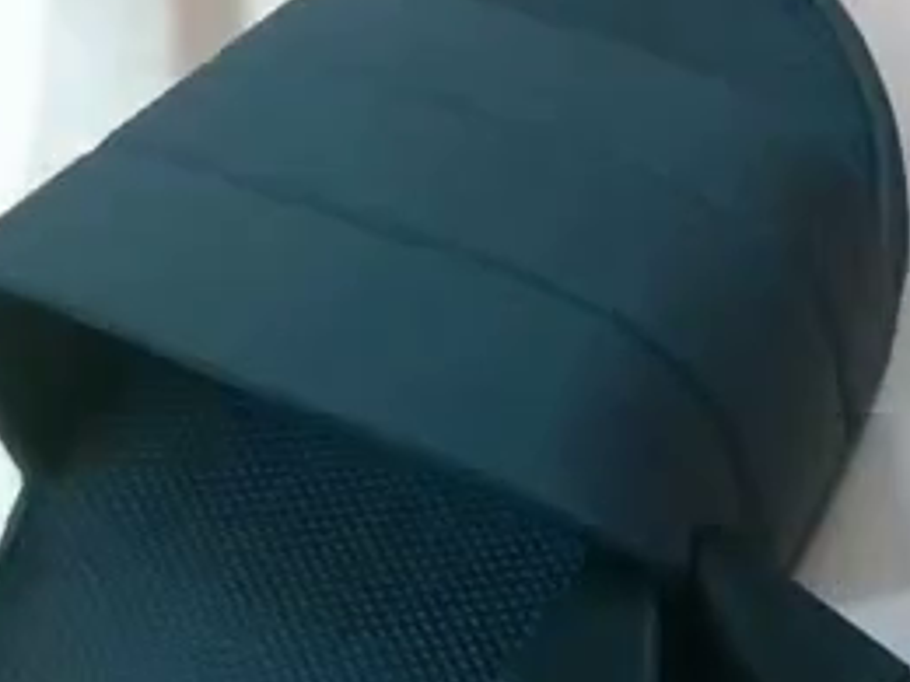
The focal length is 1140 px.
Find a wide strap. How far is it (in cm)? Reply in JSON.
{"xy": [460, 229], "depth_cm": 11.4}
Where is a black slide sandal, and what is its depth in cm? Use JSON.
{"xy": [421, 337], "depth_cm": 10.7}
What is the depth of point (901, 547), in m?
0.146
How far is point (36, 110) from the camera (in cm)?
21.0
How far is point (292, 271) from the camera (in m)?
0.111
